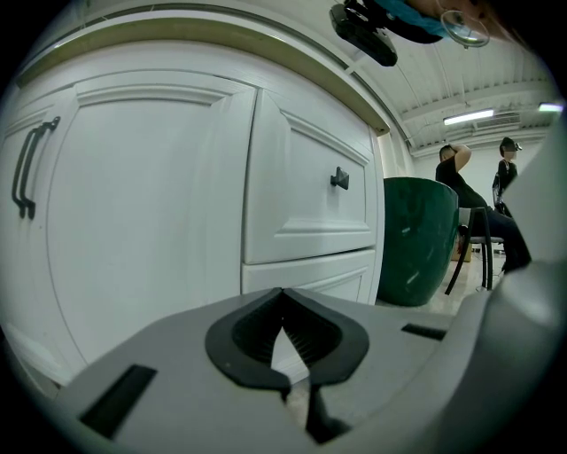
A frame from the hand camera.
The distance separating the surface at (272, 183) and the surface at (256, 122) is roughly 76 millimetres.
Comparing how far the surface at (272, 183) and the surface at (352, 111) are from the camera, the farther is the surface at (352, 111).
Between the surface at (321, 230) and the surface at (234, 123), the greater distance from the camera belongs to the surface at (321, 230).
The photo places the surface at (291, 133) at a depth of 159 millimetres.
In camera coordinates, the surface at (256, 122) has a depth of 131 millimetres.
